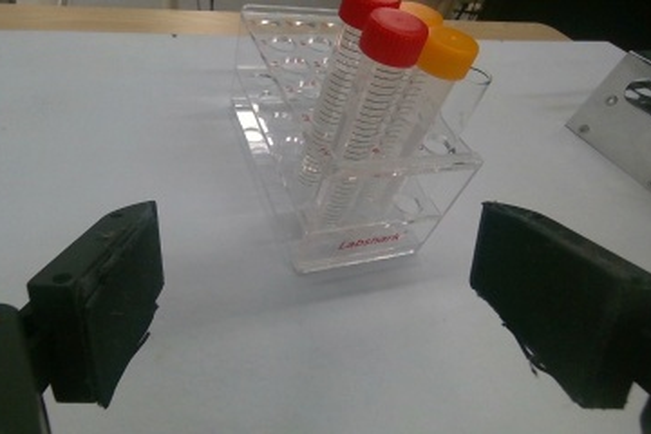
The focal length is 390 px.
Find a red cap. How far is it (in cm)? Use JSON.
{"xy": [395, 33], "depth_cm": 12.3}
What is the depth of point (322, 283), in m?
0.208
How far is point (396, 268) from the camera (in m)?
0.222
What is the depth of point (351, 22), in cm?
14.3
